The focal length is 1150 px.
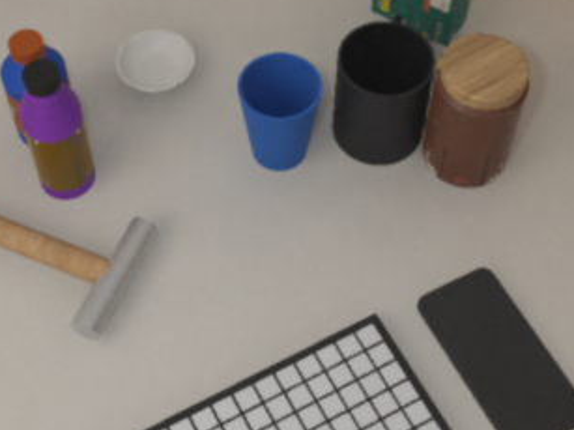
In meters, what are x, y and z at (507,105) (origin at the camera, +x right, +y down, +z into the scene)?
(0.185, -0.092, 0.961)

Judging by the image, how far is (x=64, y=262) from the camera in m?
0.997

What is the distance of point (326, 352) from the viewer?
962 millimetres

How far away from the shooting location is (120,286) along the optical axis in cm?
98.7

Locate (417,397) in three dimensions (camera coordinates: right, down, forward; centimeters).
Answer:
(10.6, 14.6, 94.3)

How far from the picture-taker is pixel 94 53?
114.3 cm

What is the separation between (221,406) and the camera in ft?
3.076

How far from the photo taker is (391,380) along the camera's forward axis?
95.0cm

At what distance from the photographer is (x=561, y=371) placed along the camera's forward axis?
3.168 feet

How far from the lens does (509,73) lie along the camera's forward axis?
0.962 metres

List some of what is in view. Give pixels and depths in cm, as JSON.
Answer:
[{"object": "bottle", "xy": [55, 131], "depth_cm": 96.4}, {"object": "hammer", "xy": [2, 232], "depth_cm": 100.9}, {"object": "jar", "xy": [475, 109], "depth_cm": 96.2}, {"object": "mug", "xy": [382, 71], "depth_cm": 108.9}]
